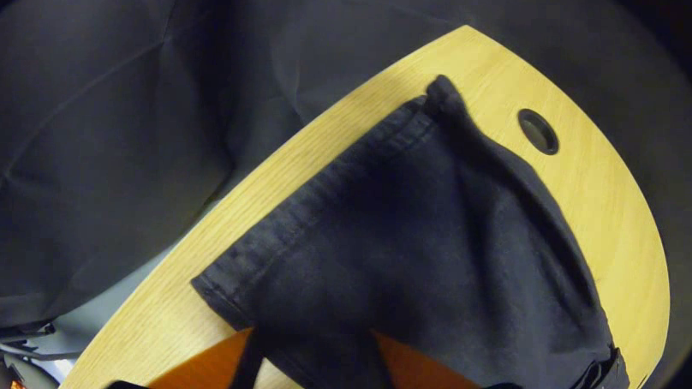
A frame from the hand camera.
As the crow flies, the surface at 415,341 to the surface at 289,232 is 9.2 centimetres.
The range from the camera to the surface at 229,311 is 11.6 centimetres.
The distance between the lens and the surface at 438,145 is 15.9 centimetres.
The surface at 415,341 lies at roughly 11.8 centimetres from the camera.
